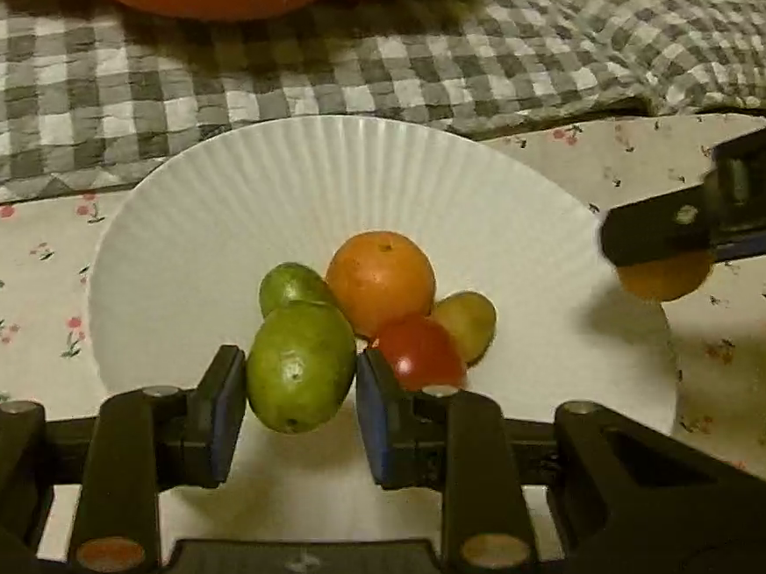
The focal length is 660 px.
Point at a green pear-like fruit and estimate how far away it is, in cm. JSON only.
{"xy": [298, 365], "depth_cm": 14.5}
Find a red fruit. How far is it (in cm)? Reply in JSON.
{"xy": [419, 347], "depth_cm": 21.3}
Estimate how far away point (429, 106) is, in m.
0.348
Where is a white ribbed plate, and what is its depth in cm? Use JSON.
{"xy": [222, 197], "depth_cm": 26.4}
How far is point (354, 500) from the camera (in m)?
0.177
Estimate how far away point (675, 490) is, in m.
0.065
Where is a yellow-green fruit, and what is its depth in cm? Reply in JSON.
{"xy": [469, 321], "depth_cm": 23.2}
